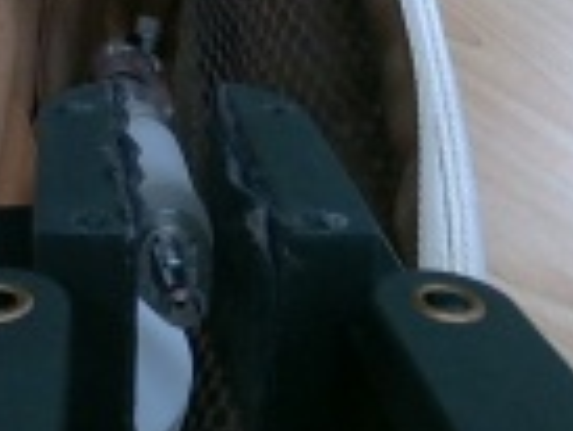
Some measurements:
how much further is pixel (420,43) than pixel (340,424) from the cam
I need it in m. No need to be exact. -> 0.06 m
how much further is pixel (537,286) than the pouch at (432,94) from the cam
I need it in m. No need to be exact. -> 0.13 m
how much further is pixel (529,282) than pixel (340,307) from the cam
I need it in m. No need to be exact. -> 0.19 m
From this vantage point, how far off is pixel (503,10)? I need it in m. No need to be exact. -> 0.32 m
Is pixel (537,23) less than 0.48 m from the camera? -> yes
